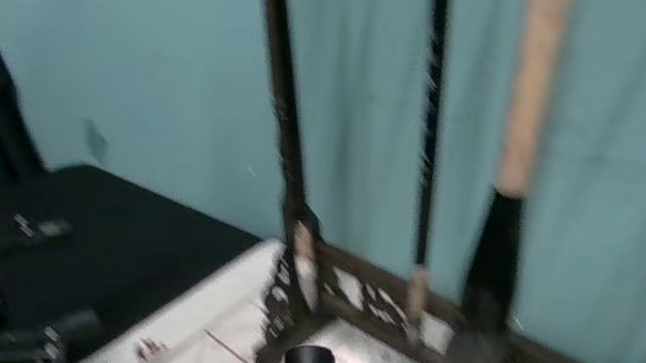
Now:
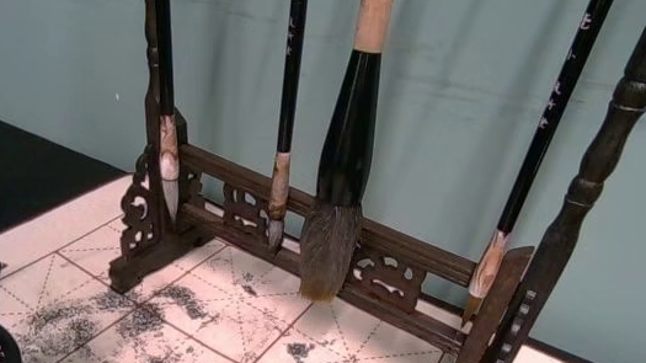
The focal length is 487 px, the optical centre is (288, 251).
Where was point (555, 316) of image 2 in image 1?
out of view
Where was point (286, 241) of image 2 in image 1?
[425, 335]
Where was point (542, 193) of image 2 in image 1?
out of view
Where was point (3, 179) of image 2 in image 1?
[157, 255]
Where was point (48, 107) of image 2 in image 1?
[191, 181]
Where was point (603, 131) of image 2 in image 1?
out of view
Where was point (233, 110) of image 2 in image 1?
[363, 185]
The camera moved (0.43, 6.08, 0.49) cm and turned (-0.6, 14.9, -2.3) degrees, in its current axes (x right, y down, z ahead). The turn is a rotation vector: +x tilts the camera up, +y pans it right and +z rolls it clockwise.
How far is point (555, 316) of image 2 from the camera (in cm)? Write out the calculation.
Same point in image 1: out of view, so can't triangulate
Estimated depth ≈ 35.4 cm
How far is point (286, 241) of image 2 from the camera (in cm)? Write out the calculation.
Same point in image 1: (425, 335)
Lens distortion: small
Corrected for the turn = (425, 335) rotated by (0.6, -14.9, 2.3) degrees = (292, 330)
Disparity in y = 330 - 241 = 89 px
Pixels from centre = 330 - 251 = 79 px
Depth = (focal length · move down - pixels from centre · move ahead) / disparity = (487 · 6.08 - 79 · 0.49) / 89 = (2960.96 - 38.71) / 89 = 2922.25 / 89 = 32.8 cm
